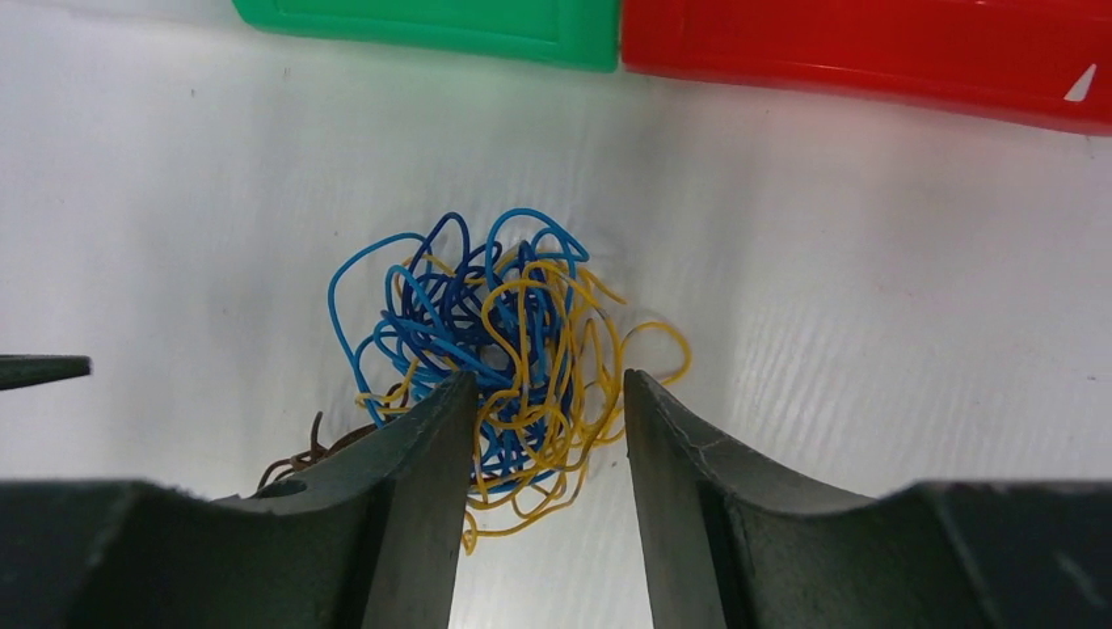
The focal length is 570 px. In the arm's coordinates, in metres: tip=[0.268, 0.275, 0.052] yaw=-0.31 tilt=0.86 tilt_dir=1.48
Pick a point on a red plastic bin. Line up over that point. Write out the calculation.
Red plastic bin: pixel (1006, 59)
Going straight down, the gripper lands at: (576, 361)
Gap right in the picture ≈ 0.105 m
Gap up in the picture ≈ 0.077 m
Picture right, in the arm's axes = (cos(yaw), sin(yaw)) = (cos(-0.31), sin(-0.31)) = (0.952, -0.305)
Picture up, in the arm's axes = (-sin(yaw), cos(yaw)) = (0.305, 0.952)
Move = gap right * picture right + gap up * picture up = 0.105 * (0.952, -0.305) + 0.077 * (0.305, 0.952) = (0.123, 0.041) m
Goal = tip + move = (0.268, 0.275) + (0.123, 0.041) = (0.391, 0.316) m
Distance to move = sqrt(0.123^2 + 0.041^2) = 0.130 m
Lined up to begin with (within 0.02 m)? 0.130 >= 0.02, so no
